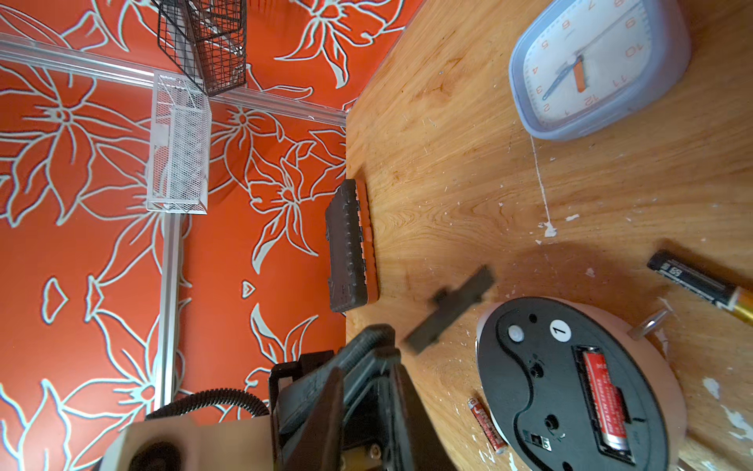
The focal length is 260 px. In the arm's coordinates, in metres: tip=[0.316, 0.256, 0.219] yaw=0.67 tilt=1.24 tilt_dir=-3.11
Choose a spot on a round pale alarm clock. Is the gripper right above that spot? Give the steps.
Round pale alarm clock: at (602, 54)
Going straight down, the gripper lands at: (611, 340)
Offset right in the picture: about 0.006 m (measured in the arm's xy plane; from this camera angle, the point appears left of the landing spot)
Offset up in the picture: about 0.172 m
Picture right, in the arm's axes = (cos(yaw), sin(yaw)) = (cos(0.67), sin(0.67)) = (0.784, 0.621)
Picture up, in the arm's axes = (-sin(yaw), cos(yaw)) = (-0.621, 0.784)
Move = offset right * picture right + offset up * picture up = 0.006 * (0.784, 0.621) + 0.172 * (-0.621, 0.784) = (-0.102, 0.139) m
Target = tip + move = (0.316, 0.256) + (-0.102, 0.139) = (0.214, 0.395) m
Distance to move = sqrt((-0.102)^2 + 0.139^2) = 0.172 m
Lined up (within 0.02 m)? 0.172 >= 0.02, so no
